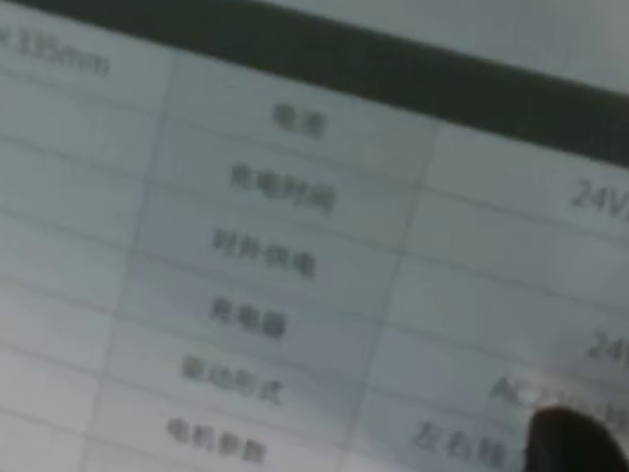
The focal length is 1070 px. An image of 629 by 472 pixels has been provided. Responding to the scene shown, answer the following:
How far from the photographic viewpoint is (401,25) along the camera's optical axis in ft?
0.39

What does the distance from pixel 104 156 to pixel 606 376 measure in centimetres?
6.4

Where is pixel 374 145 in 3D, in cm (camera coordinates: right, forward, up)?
(0.7, 12.3, 1.0)

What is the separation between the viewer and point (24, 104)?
129mm

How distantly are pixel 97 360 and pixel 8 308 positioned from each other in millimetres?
13

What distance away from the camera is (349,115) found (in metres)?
0.12

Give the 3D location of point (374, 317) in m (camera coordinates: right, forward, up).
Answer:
(0.007, 0.127, -0.010)

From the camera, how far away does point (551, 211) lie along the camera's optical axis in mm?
122

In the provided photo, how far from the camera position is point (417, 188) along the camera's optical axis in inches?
4.86

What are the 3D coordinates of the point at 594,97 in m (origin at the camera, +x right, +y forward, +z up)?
(0.030, 0.118, 0.015)

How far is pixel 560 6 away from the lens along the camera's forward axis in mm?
117

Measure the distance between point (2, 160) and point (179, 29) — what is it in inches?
1.11

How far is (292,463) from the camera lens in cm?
13.2

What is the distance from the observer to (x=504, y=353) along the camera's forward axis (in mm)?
126

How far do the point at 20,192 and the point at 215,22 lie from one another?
0.03 m

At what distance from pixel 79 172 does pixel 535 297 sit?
56 millimetres

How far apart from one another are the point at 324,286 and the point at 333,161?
0.01 m

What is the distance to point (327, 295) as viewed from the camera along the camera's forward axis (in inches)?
5.02
